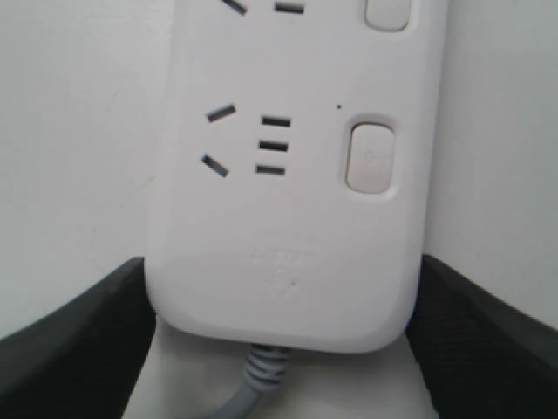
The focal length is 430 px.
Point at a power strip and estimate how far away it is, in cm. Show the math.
Location: (289, 205)
Opposite edges: (163, 151), (428, 180)
Span in pixels = sqrt((428 - 163)^2 + (180 - 151)^2) = 267 px
Physical span ≈ 6.7 cm
Distance = focal length * physical span / span in pixels = 430 * 6.7 / 267 = 10.8 cm
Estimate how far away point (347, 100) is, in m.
0.107
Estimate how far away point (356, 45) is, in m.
0.108
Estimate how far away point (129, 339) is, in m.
0.075
